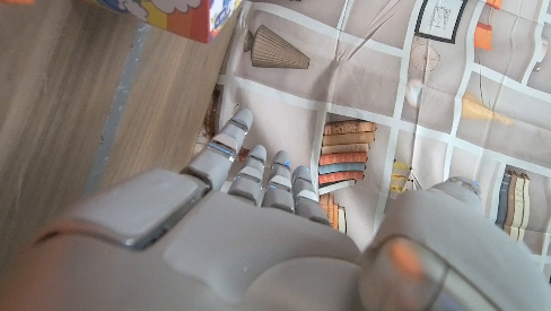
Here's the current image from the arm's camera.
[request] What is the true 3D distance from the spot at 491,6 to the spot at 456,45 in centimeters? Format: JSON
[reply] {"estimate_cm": 12.3}
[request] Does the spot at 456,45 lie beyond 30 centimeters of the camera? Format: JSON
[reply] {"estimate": true}
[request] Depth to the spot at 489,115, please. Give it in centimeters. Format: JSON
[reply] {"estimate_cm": 51.8}
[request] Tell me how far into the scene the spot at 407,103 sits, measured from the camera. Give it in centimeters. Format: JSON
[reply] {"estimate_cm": 49.7}
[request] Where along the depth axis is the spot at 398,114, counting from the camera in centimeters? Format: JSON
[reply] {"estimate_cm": 49.6}
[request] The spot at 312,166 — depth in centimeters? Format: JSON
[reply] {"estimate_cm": 52.6}
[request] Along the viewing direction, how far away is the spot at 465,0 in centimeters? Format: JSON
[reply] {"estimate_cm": 51.1}
